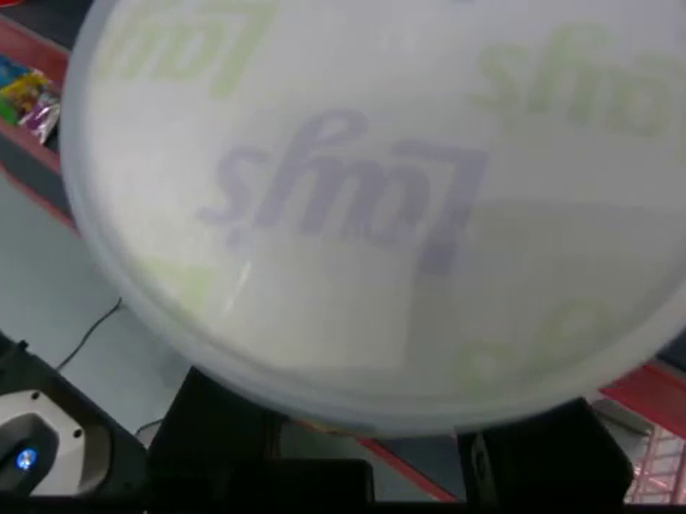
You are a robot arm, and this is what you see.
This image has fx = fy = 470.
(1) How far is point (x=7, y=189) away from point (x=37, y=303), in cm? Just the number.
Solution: 44.9
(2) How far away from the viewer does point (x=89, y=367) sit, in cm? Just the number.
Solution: 128.3
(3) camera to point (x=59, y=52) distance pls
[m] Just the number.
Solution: 0.491
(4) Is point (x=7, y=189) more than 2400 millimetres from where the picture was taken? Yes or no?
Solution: No.
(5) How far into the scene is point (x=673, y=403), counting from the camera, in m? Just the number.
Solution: 0.300
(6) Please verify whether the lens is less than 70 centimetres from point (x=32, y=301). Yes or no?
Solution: No.
